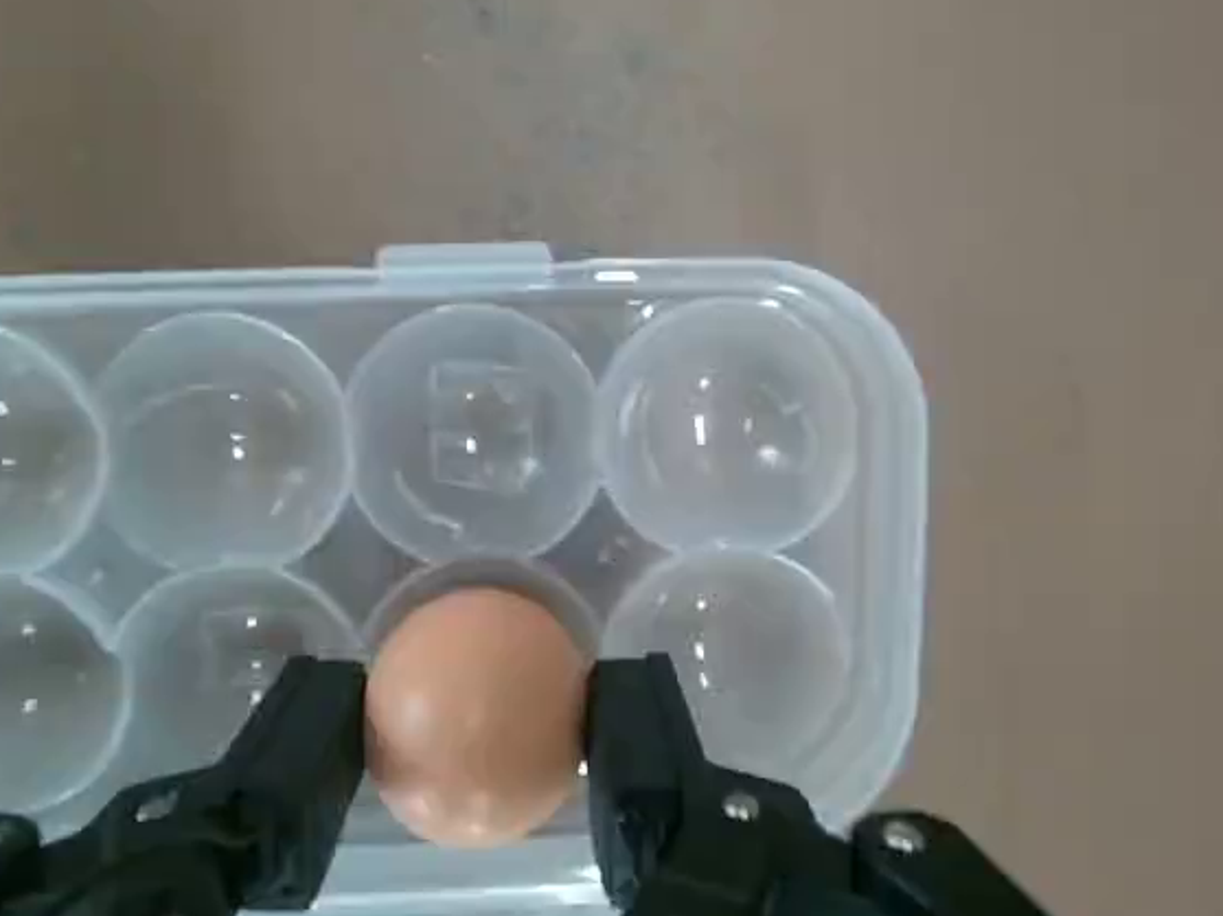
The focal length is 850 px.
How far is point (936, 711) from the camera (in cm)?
19.4
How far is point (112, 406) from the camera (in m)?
0.160
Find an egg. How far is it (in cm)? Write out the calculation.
Position in the image: (476, 687)
Edges: (466, 844), (482, 588)
Size in the image = √((482 - 466)² + (844 - 588)²) = 256 px
Real size ≈ 3.8 cm
Distance = focal length · real size / size in the image = 850 · 3.8 / 256 = 12.6 cm
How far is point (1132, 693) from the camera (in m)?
0.194
